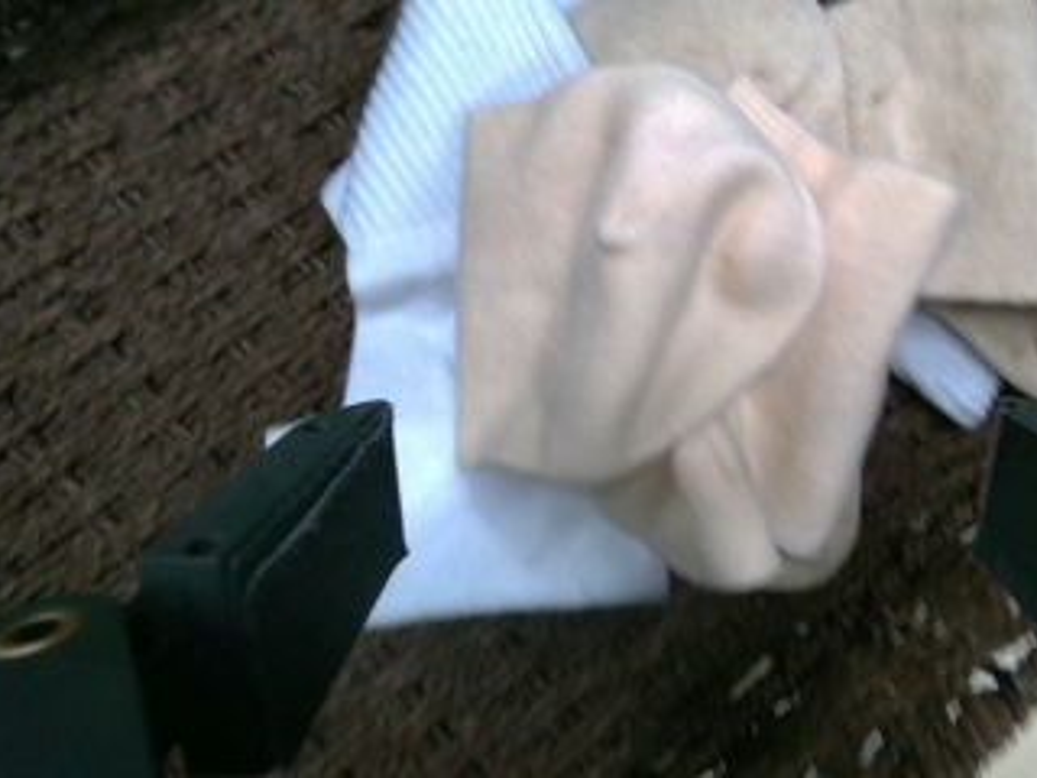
9.9 centimeters wide hole, the beige cotton sock at 643,235 pass or not Answer: Yes.
